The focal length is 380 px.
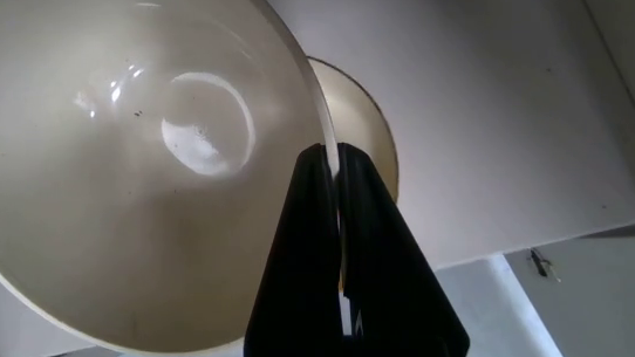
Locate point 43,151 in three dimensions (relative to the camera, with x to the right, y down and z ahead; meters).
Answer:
(-0.130, -0.013, 0.175)

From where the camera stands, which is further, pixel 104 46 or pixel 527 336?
pixel 527 336

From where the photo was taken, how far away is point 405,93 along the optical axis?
0.227 meters

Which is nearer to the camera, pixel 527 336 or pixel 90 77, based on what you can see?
pixel 90 77

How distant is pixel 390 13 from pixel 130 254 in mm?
194

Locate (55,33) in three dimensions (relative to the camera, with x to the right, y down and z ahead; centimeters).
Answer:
(-11.5, -6.4, 16.0)

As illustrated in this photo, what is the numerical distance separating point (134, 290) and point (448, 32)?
0.212 metres

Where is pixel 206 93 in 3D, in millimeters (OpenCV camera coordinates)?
(-57, -44, 194)

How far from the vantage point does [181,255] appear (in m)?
0.192

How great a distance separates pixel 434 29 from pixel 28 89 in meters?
0.207

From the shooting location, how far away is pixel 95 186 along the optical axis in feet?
0.622

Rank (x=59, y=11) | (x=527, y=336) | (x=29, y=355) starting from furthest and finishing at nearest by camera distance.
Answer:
(x=527, y=336)
(x=29, y=355)
(x=59, y=11)

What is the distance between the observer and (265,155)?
0.191 meters

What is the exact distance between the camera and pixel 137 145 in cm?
19.9

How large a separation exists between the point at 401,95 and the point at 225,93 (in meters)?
0.102

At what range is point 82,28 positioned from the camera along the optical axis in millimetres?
164

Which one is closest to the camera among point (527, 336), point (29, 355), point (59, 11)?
point (59, 11)

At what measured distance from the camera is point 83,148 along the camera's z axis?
0.187m

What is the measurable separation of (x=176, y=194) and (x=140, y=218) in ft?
0.071

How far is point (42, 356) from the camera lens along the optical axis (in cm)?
24.8

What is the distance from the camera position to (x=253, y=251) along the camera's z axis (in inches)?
7.22

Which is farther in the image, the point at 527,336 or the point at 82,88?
the point at 527,336
